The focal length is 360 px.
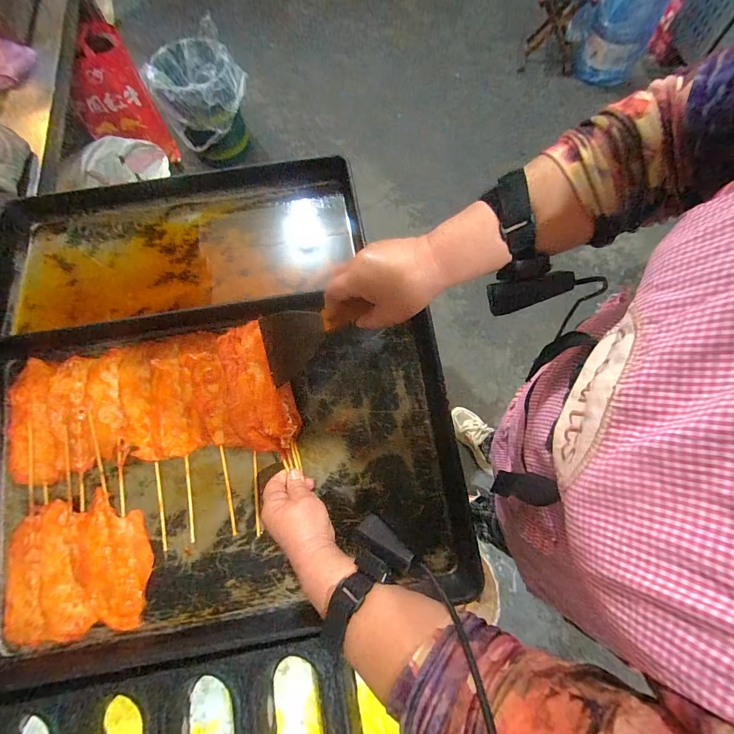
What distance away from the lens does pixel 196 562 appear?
0.454 metres

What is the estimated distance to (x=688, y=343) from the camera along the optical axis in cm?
18.7

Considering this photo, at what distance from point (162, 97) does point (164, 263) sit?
3.881 feet

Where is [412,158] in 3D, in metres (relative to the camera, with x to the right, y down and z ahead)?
(0.217, -0.998, 1.703)

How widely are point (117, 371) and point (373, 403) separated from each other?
13.89 inches

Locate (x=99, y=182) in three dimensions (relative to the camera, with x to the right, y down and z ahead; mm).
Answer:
(-880, -607, 1169)

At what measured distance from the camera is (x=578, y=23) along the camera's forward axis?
1.822 meters

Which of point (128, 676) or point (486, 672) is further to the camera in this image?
point (128, 676)

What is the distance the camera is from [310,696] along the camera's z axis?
40.0 centimetres

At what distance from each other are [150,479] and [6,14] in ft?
3.945

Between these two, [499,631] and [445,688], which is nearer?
[445,688]

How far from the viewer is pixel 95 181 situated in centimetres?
116.1

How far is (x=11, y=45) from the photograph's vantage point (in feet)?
2.760

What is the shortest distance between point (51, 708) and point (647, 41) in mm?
3084

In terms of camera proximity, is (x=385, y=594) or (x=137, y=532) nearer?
(x=385, y=594)

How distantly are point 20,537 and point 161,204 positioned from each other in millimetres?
557

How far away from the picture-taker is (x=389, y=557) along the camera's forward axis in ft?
1.048

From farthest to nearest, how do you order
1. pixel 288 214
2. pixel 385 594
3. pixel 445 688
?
pixel 288 214
pixel 385 594
pixel 445 688

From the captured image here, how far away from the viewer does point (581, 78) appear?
1.870 m

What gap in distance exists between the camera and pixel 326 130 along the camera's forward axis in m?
1.787

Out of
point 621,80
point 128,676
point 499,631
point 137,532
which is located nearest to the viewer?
point 499,631

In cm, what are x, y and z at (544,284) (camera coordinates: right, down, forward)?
(15.8, -7.3, 31.7)

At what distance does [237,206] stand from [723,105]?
0.652 meters
